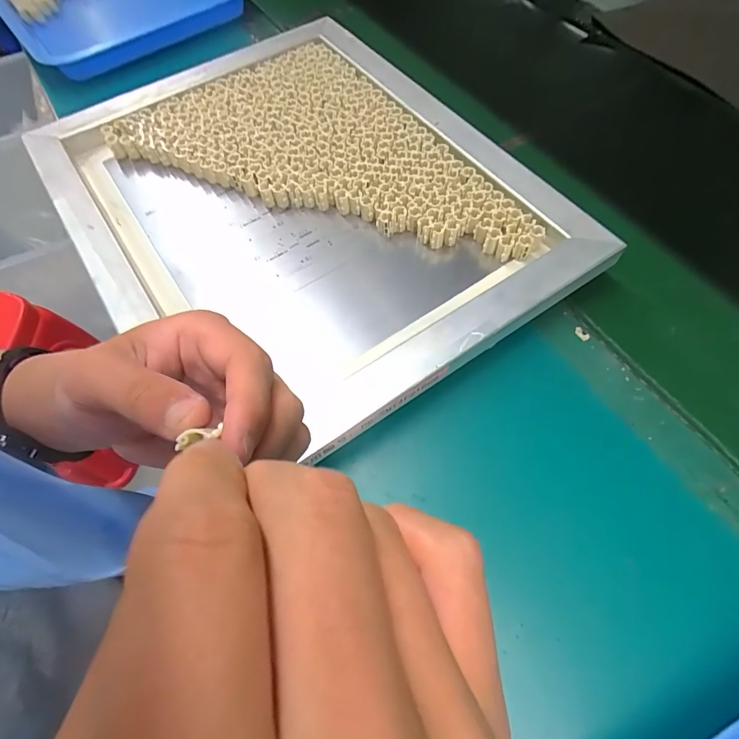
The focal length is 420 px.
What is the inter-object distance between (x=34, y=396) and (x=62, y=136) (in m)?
0.374

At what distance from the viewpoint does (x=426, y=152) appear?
0.458m

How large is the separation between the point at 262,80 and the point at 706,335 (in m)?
0.580

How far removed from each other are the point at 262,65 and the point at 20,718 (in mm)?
658

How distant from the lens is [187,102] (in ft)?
1.731

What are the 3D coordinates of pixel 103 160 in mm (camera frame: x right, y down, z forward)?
(-311, -244, 516)

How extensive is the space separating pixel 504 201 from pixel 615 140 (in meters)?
0.410

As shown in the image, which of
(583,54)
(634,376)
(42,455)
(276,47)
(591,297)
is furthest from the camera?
(583,54)

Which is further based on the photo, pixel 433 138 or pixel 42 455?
pixel 433 138

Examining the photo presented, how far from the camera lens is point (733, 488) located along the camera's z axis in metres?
0.315

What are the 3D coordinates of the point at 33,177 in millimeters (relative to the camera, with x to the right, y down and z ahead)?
(-960, -546, 1261)

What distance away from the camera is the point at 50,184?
18.13 inches

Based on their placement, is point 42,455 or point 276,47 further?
point 276,47

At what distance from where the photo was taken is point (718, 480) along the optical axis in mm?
318

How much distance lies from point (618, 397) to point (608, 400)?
11 mm

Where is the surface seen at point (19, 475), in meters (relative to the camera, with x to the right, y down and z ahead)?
(-0.204, 0.063, 0.248)

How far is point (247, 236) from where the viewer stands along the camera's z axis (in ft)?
1.451

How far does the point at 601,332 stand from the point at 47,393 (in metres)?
0.455

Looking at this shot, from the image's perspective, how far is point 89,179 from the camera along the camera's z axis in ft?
1.618

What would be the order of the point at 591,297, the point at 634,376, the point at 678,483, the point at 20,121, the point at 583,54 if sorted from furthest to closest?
the point at 20,121, the point at 583,54, the point at 591,297, the point at 634,376, the point at 678,483

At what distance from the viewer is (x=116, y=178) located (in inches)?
20.21

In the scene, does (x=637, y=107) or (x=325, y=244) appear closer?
(x=325, y=244)

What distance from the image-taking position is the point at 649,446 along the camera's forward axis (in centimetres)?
33.7
